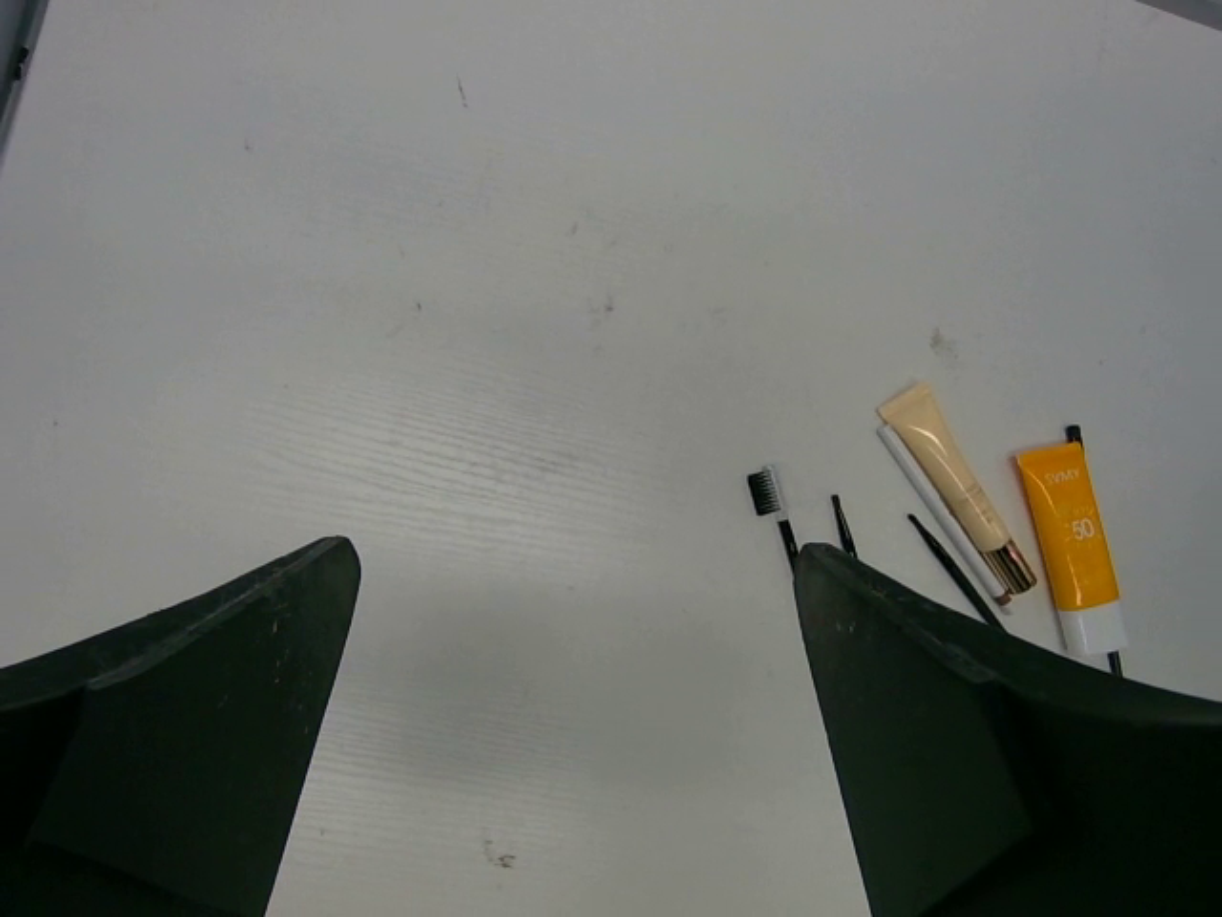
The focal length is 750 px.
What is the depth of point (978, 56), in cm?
44.3
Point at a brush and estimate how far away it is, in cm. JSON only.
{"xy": [766, 491], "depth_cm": 38.8}
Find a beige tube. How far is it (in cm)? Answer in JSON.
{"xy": [949, 480], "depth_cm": 40.0}
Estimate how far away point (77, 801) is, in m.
0.072
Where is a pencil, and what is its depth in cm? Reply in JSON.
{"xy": [946, 560], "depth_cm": 40.4}
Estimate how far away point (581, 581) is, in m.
0.368
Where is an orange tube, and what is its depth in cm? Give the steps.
Pixel: (1075, 533)
Edge pixels: (1047, 448), (1100, 655)
Size in the image = √((1100 - 1047)² + (655 - 448)²) = 214 px
Actual size ≈ 11.8 cm
Depth = focal length · actual size / size in the image = 750 · 11.8 / 214 = 41.4 cm
